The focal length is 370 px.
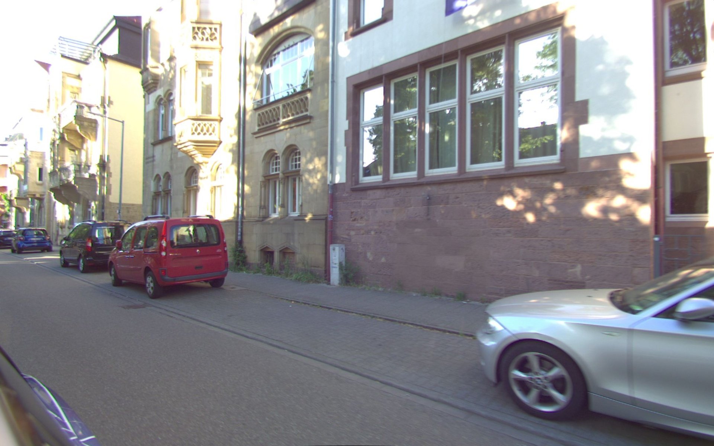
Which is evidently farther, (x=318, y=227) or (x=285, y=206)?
(x=285, y=206)

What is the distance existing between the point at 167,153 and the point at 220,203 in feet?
14.0

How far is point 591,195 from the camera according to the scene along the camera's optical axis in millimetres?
6066

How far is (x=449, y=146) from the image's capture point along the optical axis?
8.46m

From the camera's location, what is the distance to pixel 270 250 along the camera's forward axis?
1170 centimetres

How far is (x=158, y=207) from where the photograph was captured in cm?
1759

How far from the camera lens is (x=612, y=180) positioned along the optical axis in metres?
5.87

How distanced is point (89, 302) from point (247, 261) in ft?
15.9

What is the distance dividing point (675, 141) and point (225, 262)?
9.65m

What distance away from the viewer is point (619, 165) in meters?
5.83

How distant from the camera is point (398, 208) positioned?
855cm

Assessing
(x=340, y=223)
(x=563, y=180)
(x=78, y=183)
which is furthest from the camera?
(x=78, y=183)

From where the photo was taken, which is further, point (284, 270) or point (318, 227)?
point (284, 270)

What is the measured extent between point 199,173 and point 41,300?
7.29 metres

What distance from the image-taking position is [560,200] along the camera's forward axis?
20.9 ft

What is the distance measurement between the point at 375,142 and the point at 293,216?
3.38 metres

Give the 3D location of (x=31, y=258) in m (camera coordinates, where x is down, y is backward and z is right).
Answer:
(1.89, -19.82, -17.13)

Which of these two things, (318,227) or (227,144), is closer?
(318,227)

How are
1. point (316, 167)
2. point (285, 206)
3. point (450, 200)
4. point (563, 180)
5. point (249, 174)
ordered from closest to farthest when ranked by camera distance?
point (563, 180) → point (450, 200) → point (316, 167) → point (285, 206) → point (249, 174)

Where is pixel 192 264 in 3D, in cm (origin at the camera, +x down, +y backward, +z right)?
(95, -857, -367)

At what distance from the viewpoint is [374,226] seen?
8.99 metres

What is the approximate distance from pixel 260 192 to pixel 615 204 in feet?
31.5

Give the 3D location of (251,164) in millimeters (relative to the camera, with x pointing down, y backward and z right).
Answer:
(-1860, -12482, -3348)
